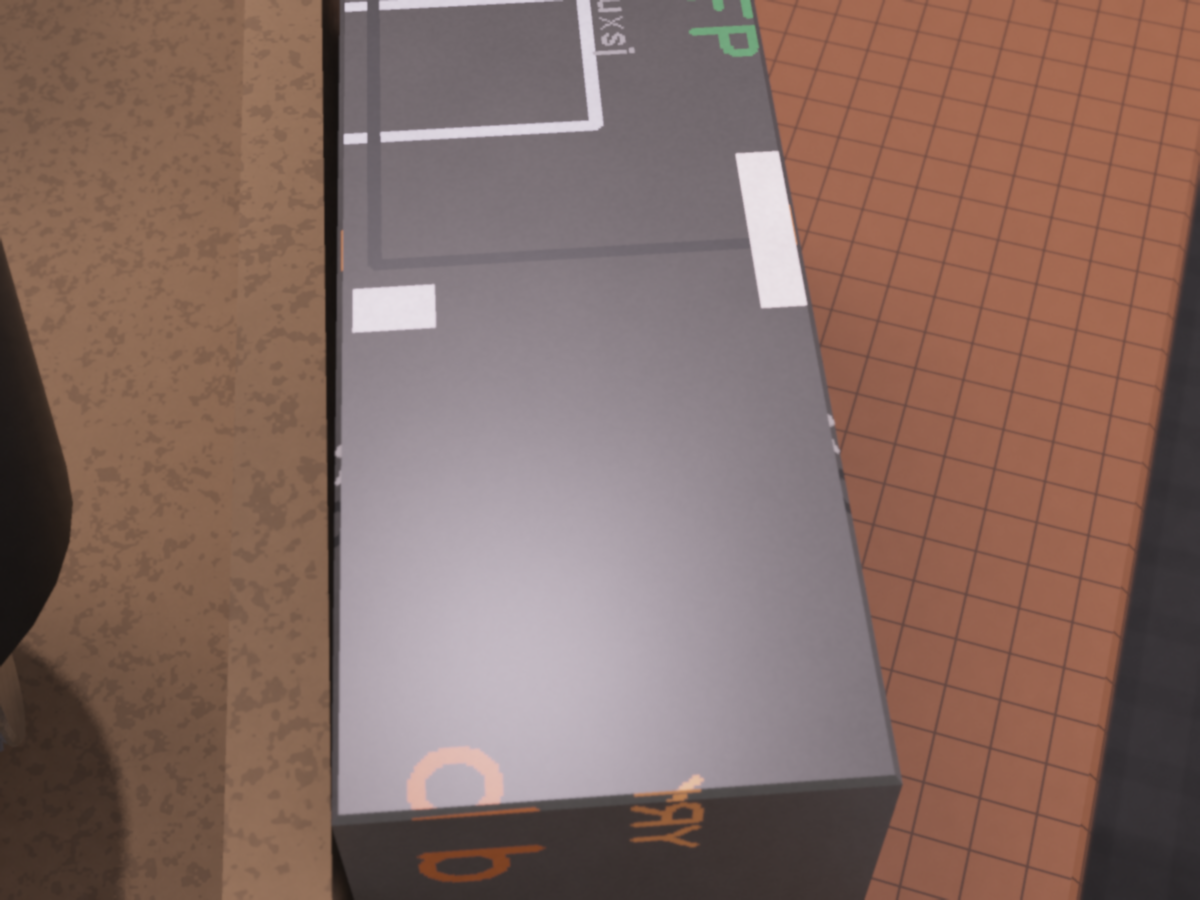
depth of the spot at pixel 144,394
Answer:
12.7 in, roughly.
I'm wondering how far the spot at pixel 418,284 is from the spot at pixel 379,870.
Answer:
About 2.9 in.
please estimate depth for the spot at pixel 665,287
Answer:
The camera is 8.7 in from the spot at pixel 665,287.
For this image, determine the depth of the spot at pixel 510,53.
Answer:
It's 9.7 in away.
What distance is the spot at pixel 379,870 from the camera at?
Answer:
About 7.5 in from the camera.
